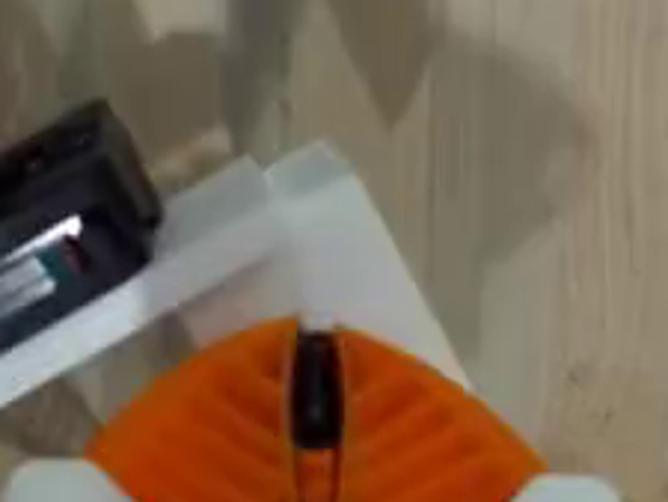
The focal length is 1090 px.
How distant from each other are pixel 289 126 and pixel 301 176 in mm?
166

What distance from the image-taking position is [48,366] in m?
0.171

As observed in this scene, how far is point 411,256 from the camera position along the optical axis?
1.226ft

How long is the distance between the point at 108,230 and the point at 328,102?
0.195m

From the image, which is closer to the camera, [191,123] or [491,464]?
[491,464]

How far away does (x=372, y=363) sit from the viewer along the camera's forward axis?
178mm

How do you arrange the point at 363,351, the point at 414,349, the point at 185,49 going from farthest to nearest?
the point at 185,49 > the point at 414,349 > the point at 363,351

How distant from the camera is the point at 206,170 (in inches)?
14.27

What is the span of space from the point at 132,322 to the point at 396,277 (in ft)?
0.157

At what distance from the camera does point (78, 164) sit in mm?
172

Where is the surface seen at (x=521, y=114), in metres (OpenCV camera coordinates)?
(0.060, -0.044, 0.358)

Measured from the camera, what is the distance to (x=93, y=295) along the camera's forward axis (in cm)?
17.0

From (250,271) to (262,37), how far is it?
0.178 m

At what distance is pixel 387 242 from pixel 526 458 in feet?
0.155

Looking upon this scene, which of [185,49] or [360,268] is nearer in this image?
[360,268]

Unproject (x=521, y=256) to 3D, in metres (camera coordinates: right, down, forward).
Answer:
(0.063, 0.002, 0.374)

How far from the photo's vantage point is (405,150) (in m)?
0.361

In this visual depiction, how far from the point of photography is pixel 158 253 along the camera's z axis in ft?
0.575

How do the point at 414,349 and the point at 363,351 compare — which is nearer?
the point at 363,351

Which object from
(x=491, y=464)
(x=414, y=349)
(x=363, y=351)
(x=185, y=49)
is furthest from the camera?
(x=185, y=49)

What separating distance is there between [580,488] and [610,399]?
0.809 feet

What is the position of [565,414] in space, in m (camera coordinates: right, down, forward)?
(0.084, 0.060, 0.396)

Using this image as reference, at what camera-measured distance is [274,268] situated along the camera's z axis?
7.32 inches
